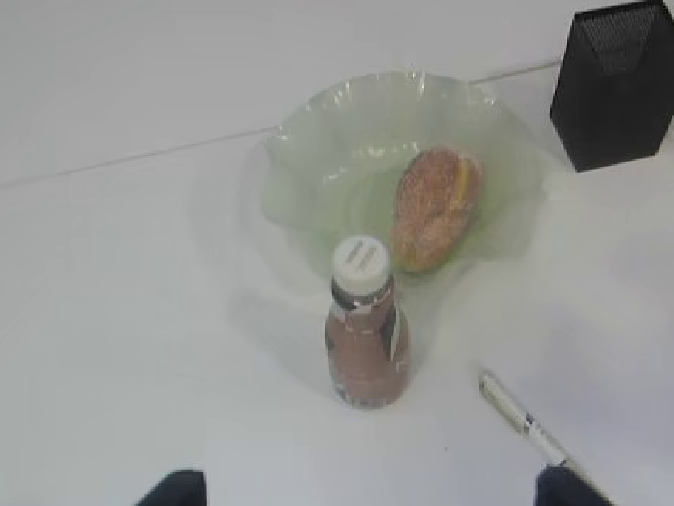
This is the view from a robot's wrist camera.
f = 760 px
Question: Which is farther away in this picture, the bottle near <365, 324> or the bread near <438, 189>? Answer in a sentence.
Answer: Between the bottle near <365, 324> and the bread near <438, 189>, the more distant from the lens is the bread.

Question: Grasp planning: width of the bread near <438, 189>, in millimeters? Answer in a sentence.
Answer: A gripper closing on the bread near <438, 189> needs an opening of about 58 millimeters.

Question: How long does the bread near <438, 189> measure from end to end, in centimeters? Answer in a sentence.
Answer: The longest measurement of the bread near <438, 189> is around 10.0 centimeters.

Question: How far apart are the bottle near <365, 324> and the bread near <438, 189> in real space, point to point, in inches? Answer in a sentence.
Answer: The bottle near <365, 324> and the bread near <438, 189> are 6.5 inches apart.

